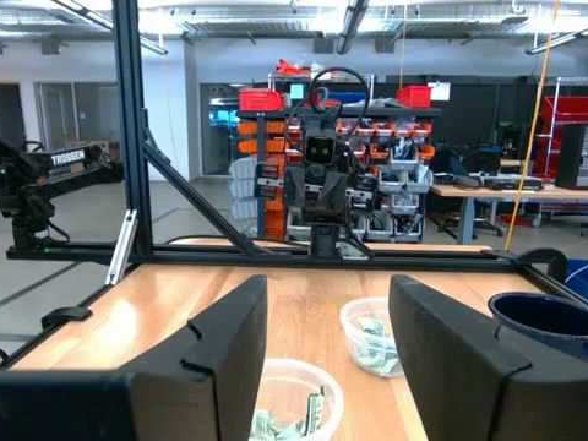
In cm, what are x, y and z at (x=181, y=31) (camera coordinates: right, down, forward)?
(-144.8, -244.3, 507.1)

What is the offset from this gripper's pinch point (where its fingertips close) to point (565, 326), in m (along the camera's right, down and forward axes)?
(0.269, 0.090, 0.297)

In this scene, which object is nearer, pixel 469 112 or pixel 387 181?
pixel 387 181

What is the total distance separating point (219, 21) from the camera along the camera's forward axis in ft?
15.618

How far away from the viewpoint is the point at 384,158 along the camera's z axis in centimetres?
229.4

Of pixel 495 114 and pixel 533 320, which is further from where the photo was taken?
pixel 495 114

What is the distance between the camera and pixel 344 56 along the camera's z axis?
5.008m

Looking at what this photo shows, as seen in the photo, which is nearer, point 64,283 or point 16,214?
point 16,214

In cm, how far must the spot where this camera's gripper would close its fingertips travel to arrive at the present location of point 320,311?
48.0

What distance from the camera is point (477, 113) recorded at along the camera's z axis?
4.291 metres

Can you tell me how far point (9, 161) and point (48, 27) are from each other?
551.7 cm

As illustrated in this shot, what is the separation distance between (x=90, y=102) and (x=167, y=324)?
5.622 metres

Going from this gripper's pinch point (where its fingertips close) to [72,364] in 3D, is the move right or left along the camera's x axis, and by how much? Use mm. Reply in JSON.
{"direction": "left", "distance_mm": 257}

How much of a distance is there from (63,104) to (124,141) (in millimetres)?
5499

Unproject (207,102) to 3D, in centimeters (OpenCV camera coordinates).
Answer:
(-115.2, -157.4, 525.4)

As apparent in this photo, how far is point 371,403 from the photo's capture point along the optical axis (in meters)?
0.383

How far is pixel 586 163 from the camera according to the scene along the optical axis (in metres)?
2.241

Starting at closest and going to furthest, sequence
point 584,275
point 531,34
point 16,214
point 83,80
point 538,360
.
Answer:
1. point 538,360
2. point 16,214
3. point 584,275
4. point 531,34
5. point 83,80

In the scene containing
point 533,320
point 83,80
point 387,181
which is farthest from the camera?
point 83,80

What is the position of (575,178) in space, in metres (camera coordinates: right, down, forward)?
(1.608, -0.242, 2.270)

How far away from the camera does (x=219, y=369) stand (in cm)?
6.0

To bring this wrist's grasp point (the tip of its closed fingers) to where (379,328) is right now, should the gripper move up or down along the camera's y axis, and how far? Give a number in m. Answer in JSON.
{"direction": "down", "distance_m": 0.111}

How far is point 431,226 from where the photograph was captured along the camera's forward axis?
3.239 m

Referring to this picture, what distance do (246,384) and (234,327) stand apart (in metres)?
0.015

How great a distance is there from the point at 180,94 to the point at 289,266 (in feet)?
16.378

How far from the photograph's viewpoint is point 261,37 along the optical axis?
514.7 cm

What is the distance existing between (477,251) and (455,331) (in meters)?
0.823
